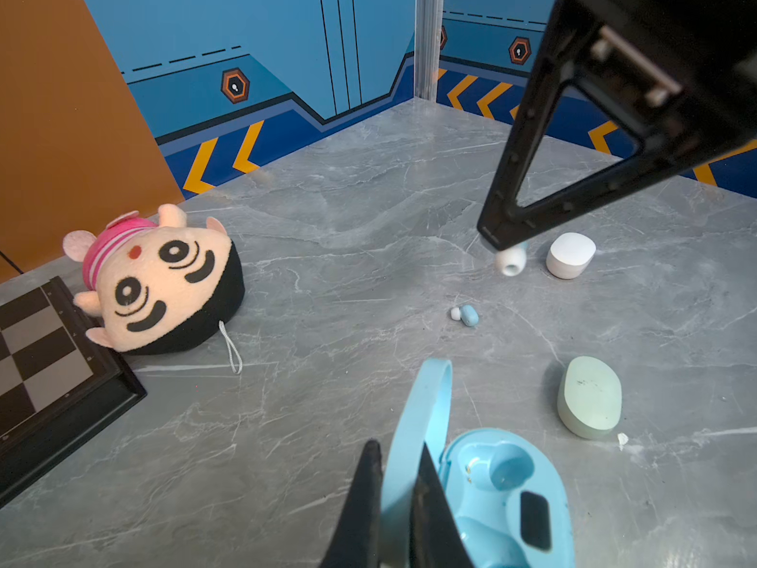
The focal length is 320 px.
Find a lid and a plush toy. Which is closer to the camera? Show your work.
Lid: pixel (424, 418), depth ≈ 8.9 cm
Plush toy: pixel (161, 273), depth ≈ 25.7 cm
Compare the depths: 8.9 < 25.7
Closer to the camera: lid
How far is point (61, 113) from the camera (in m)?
0.369
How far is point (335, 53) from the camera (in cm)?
60.2
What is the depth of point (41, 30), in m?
0.333
